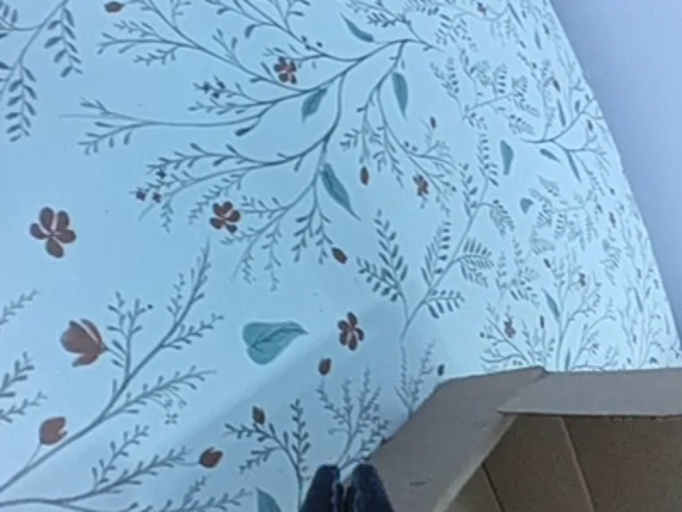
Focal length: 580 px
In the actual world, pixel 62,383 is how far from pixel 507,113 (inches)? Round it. It comes to 15 inches.
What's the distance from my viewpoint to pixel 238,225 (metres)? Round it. That's 0.24 metres.
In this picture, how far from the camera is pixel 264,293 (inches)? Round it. Roughly 10 inches from the viewpoint.
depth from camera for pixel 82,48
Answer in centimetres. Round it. About 20 centimetres from the camera.
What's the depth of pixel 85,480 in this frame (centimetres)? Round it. Depth: 18 centimetres.
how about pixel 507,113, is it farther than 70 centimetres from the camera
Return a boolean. false
